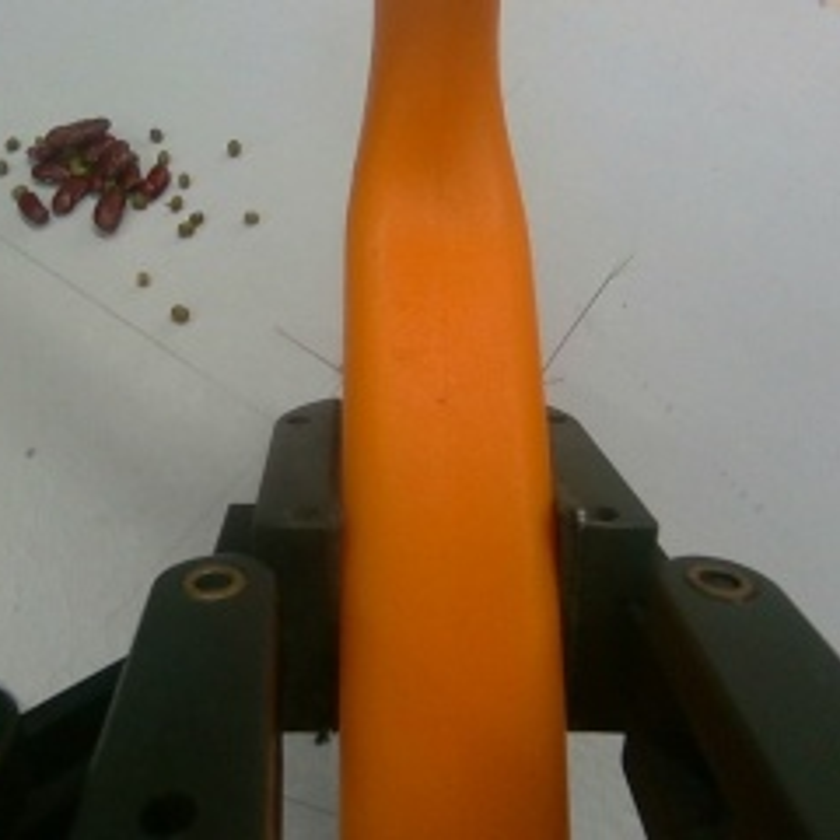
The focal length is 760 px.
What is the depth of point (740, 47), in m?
0.302
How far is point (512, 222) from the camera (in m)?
0.096
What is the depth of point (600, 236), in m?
0.248
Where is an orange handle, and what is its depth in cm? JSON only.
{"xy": [453, 680], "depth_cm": 7.4}
